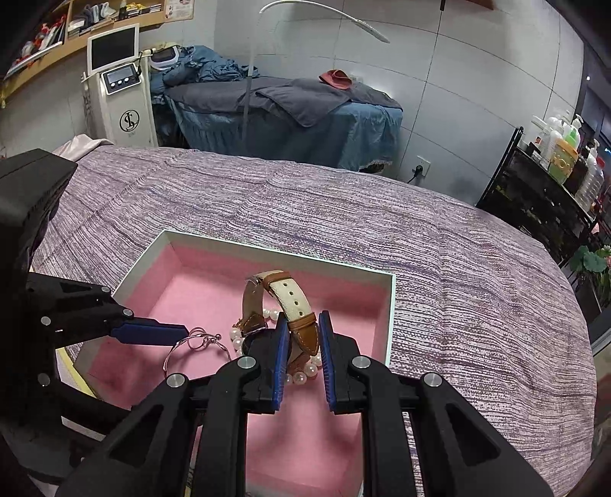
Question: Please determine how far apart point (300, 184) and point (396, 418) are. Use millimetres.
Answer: About 297 mm.

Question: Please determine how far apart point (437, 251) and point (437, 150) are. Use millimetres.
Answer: About 1038 mm.

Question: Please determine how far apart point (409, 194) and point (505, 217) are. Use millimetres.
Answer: About 475 mm.

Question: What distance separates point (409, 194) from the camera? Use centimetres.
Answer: It's roughly 29.8 cm from the lens.

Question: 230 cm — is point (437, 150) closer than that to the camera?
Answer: Yes.

